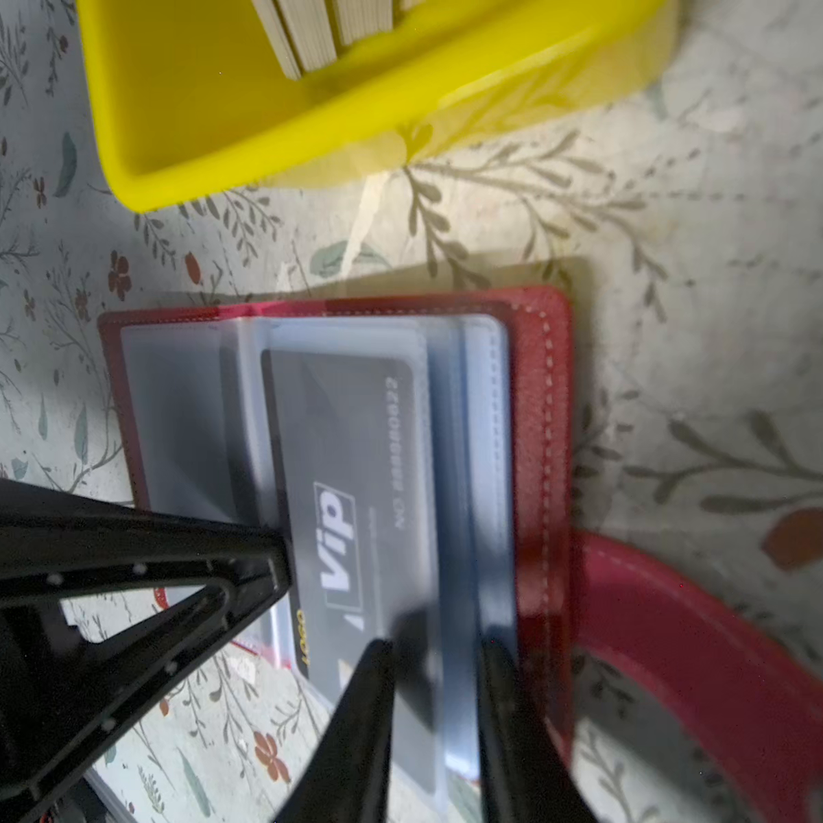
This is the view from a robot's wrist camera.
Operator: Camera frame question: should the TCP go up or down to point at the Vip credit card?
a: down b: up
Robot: b
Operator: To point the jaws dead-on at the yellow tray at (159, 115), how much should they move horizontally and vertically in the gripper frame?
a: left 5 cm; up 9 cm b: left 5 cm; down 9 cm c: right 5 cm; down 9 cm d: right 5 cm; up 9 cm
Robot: a
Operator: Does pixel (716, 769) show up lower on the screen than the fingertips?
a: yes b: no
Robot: a
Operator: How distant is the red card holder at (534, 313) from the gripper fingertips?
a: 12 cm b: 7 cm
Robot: b
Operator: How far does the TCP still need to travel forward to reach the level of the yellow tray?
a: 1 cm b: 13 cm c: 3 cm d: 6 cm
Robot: c
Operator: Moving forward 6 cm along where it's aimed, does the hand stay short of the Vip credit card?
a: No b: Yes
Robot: a
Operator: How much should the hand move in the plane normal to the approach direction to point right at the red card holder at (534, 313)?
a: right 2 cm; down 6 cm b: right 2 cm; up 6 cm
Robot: b
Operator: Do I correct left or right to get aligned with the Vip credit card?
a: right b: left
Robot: b
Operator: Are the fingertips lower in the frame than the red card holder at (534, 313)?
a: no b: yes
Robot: b
